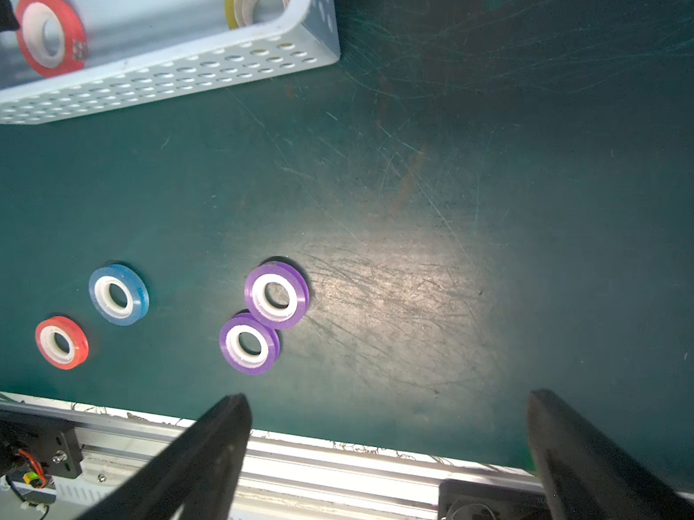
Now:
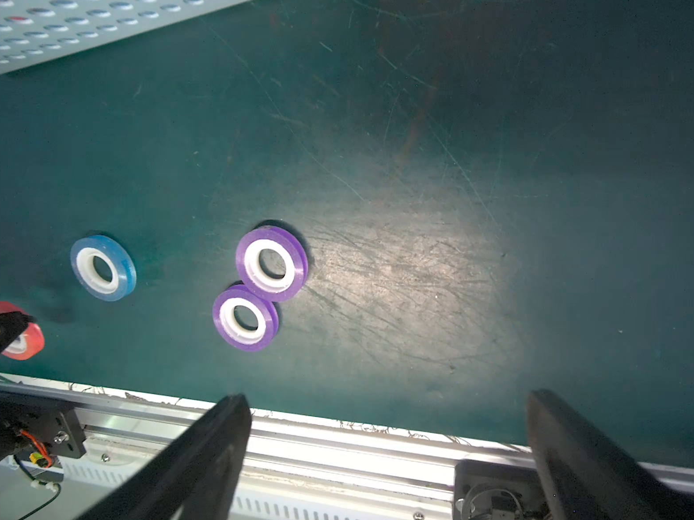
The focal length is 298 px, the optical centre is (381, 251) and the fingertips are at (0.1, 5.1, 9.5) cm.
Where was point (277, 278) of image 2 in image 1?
[281, 308]
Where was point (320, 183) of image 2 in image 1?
[323, 227]
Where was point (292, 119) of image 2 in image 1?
[300, 173]
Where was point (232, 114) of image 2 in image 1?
[248, 165]
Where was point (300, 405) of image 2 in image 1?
[296, 425]
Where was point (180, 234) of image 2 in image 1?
[194, 266]
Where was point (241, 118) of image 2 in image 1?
[256, 170]
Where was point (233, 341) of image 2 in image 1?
[236, 365]
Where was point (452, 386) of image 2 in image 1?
[436, 409]
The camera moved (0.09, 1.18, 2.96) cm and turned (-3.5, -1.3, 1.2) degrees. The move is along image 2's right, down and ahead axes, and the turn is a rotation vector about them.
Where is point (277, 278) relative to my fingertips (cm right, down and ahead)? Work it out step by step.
Match in image 1: (281, 308)
Lens distortion: small
With the camera's turn undone = (281, 308) rotated by (3.5, 1.3, -1.2) degrees = (290, 291)
Shift in x = 290 − 277 = 13 px
Pixels from centre = 290 − 381 = -91 px
Depth = (focal length × move right − pixels from centre × move ahead) ÷ shift = (298 × 0.09 − (-91) × 2.96) ÷ 13 = (26.82 − (-269.36)) ÷ 13 = 296.18 ÷ 13 = 22.8 cm
Right of the camera = (x − centre x) × depth ÷ focal length = (277 − 381) × 22.8 ÷ 298 = -8.0 cm
Down from the camera = (y − centre y) × depth ÷ focal length = (278 − 251) × 22.8 ÷ 298 = 2.1 cm
Offset = (right, down, depth) − fingertips = (-8.0, 2.1, 22.8) − (0.1, 5.1, 9.5) = (-8.1, -3.0, 13.3) cm
Would closing now pinch that exact spot? no
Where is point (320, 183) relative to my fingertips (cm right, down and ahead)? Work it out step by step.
Match in image 1: (323, 227)
Lens distortion: small, but non-square pixels can throw off triangulation
Depth by eye ≈ 20.1 cm
Right of the camera ≈ -4.1 cm
Down from the camera ≈ -4.3 cm
Offset = (right, down, depth) − fingertips = (-4.1, -4.3, 20.1) − (0.1, 5.1, 9.5) = (-4.2, -9.4, 10.6) cm
Would closing now pinch that exact spot? no
